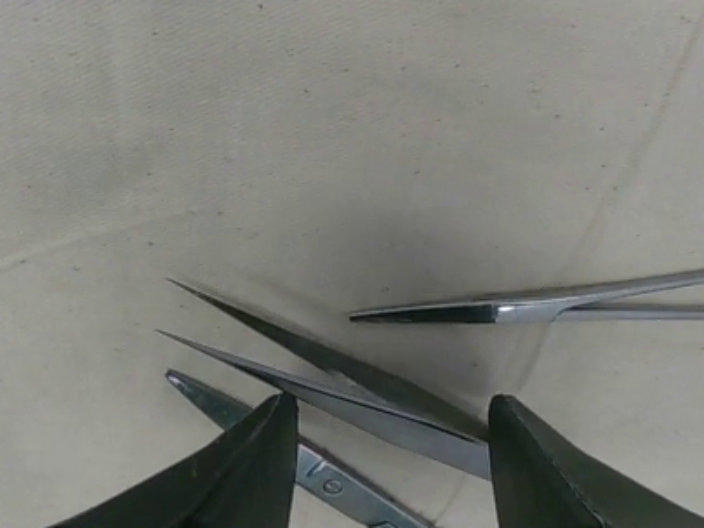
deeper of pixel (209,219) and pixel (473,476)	pixel (473,476)
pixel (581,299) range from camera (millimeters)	143
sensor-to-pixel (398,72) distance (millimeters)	122
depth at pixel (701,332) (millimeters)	149
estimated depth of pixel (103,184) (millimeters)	128
